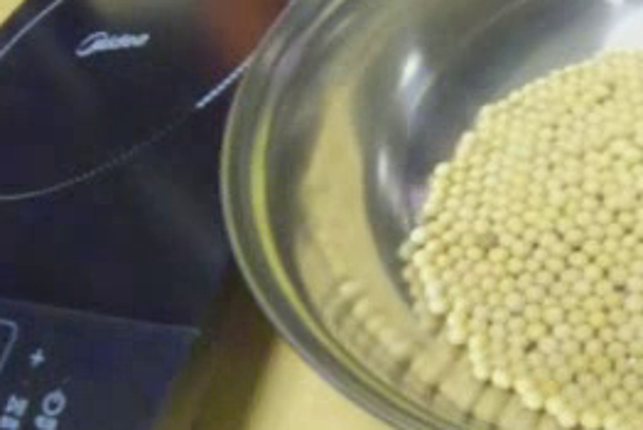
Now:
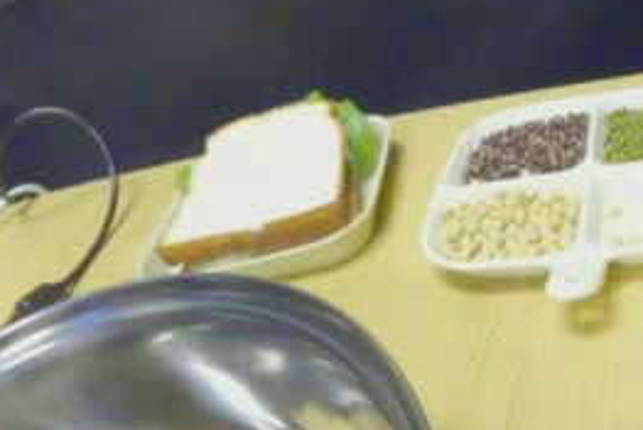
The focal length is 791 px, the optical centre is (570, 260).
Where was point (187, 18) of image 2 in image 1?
out of view
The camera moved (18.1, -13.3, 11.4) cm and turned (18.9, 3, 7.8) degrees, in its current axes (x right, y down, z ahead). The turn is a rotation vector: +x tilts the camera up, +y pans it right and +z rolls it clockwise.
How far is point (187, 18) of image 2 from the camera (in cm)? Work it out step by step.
Match in image 1: out of view, so can't triangulate
Depth by eye: about 61.8 cm
